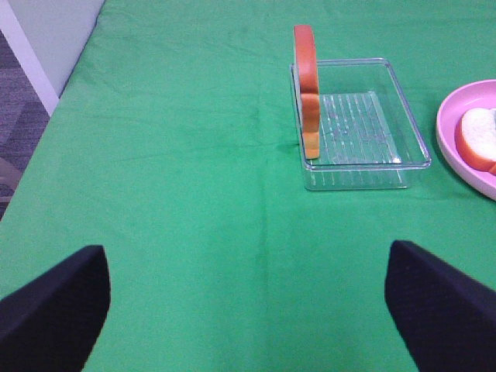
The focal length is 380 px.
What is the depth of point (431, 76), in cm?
57.1
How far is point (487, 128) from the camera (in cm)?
46.8
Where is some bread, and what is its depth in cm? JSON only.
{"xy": [476, 128], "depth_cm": 46.9}
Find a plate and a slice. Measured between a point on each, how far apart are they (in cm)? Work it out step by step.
Plate: pixel (479, 93), depth ≈ 51.1 cm
Slice: pixel (305, 53), depth ≈ 39.9 cm
Offset in the image plane ≈ 24.7 cm
Depth offset = 51.1 - 39.9 = 11.2 cm
Distance = √(offset in the image plane² + depth offset²) = √(24.7² + 11.2²) = 27.1 cm
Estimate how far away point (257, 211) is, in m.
0.429
